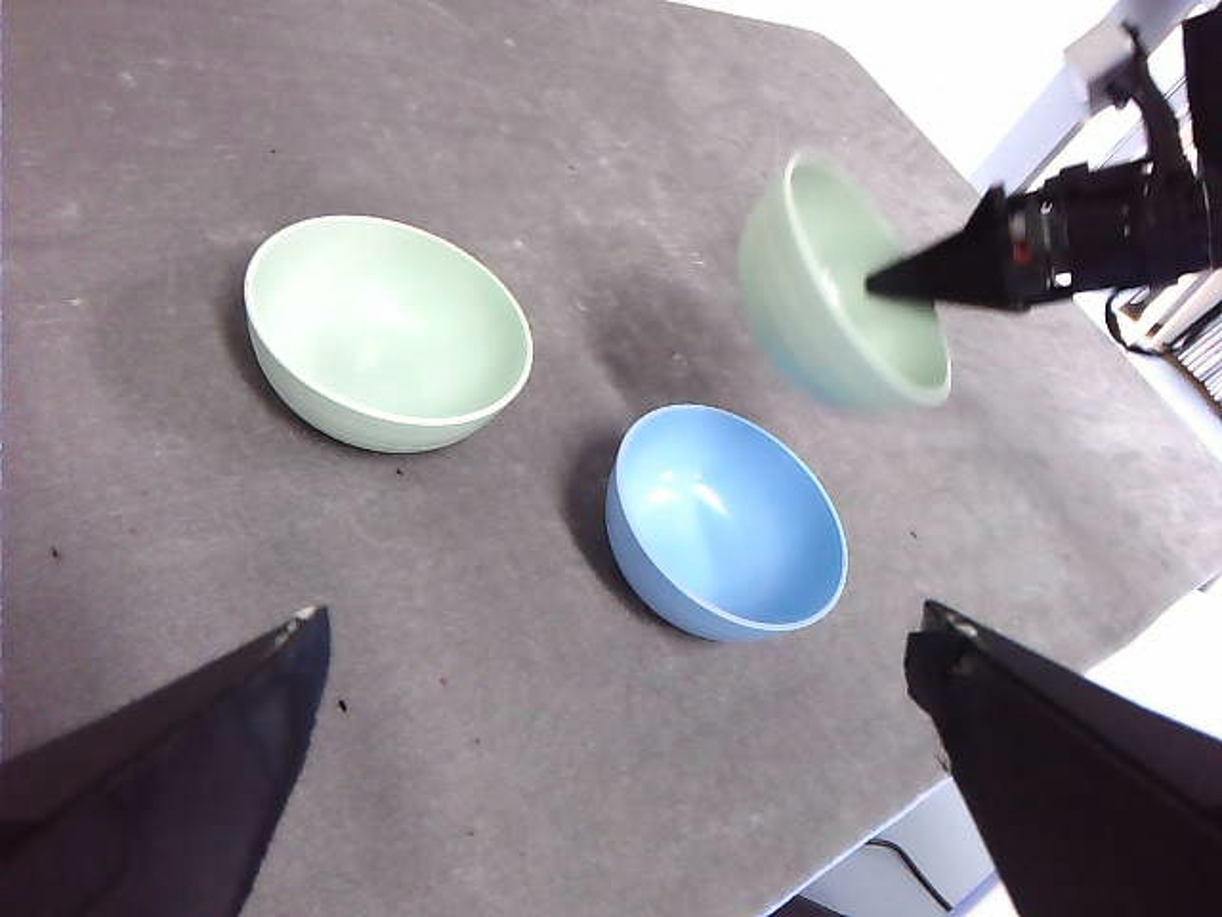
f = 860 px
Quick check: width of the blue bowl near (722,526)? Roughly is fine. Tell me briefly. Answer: 0.13 meters wide.
